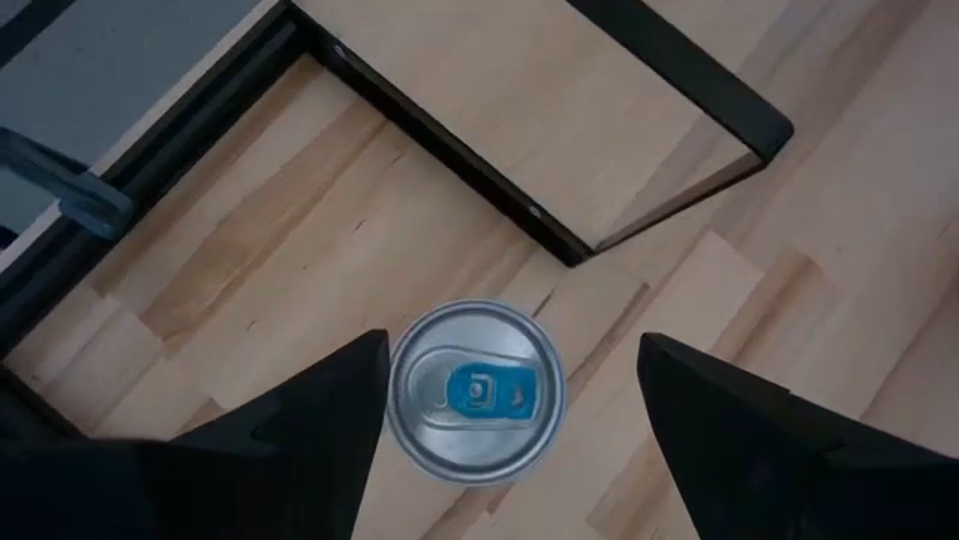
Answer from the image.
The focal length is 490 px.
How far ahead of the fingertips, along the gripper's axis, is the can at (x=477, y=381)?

Something like 16 mm.

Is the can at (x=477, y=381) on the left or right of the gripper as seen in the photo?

The answer is left.

